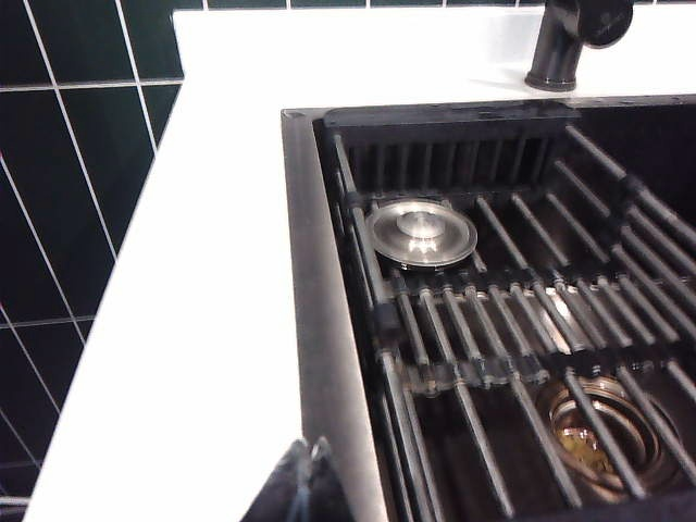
1. Judge whether the spot at pixel (183,199) lies more than 5 inches away from the camera. Yes or no?
yes
2. How far back from the lens is the spot at pixel (41,221)? Measure in inches.
roughly 21.9 inches
3. Estimate the distance from the camera to the spot at pixel (101,328). Measure in inches.
roughly 8.5 inches
